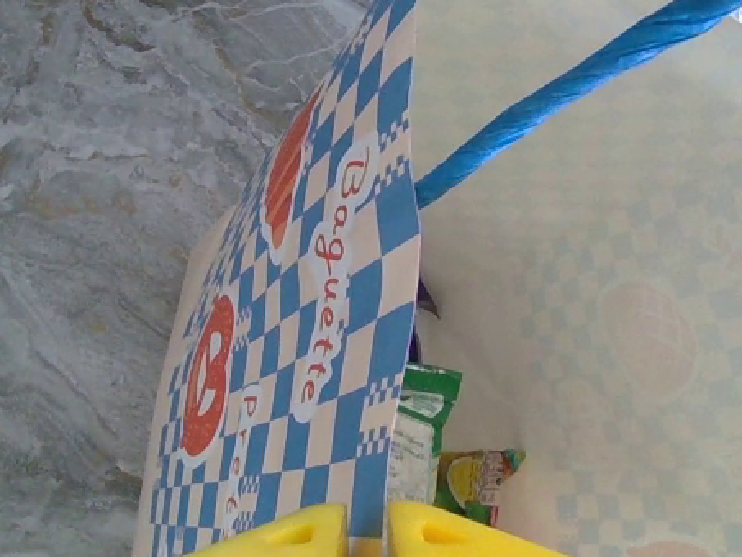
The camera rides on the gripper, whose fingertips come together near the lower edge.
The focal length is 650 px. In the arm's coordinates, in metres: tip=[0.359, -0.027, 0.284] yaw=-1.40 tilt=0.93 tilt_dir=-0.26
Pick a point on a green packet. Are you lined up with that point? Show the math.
Green packet: pixel (425, 400)
Where the gripper would land if lowered straight down: (97, 539)
Offset right in the picture ≈ 0.123 m
Offset up in the picture ≈ 0.062 m
Picture right, in the arm's axes = (cos(yaw), sin(yaw)) = (cos(-1.40), sin(-1.40)) = (0.170, -0.985)
Picture up, in the arm's axes = (-sin(yaw), cos(yaw)) = (0.985, 0.170)
Move = offset right × picture right + offset up × picture up = 0.123 × (0.170, -0.985) + 0.062 × (0.985, 0.170) = (0.082, -0.111) m
Target = tip + move = (0.359, -0.027) + (0.082, -0.111) = (0.441, -0.138) m
Length of the move = √(0.082² + (-0.111)²) = 0.138 m
Lined up (within 0.02 m)? 0.138 ≥ 0.02, so no
